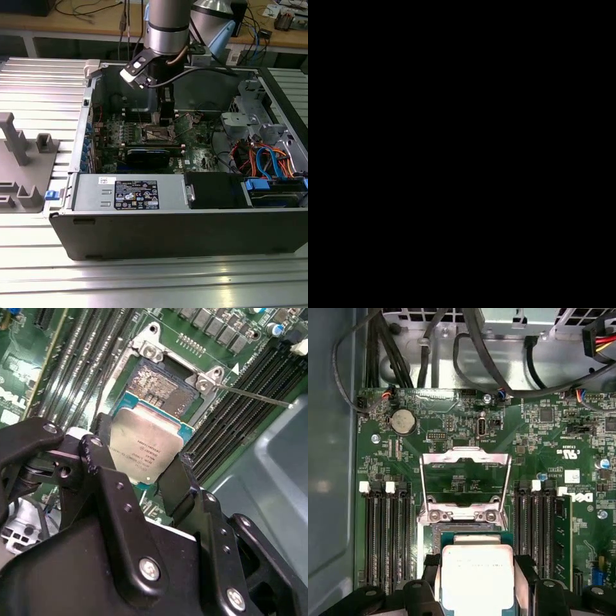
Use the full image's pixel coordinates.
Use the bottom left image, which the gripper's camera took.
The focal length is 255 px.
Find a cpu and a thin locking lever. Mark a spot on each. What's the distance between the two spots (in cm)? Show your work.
Cpu: pixel (146, 442), depth ≈ 14.5 cm
Thin locking lever: pixel (252, 395), depth ≈ 14.4 cm
Offset in the image plane ≈ 6.7 cm
Depth offset = 14.5 - 14.4 = 0.1 cm
Total distance = √(offset in the image plane² + depth offset²) = √(6.7² + 0.1²) = 6.7 cm
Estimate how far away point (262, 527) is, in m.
0.168
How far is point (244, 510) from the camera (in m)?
0.189
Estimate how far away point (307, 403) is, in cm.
18.7
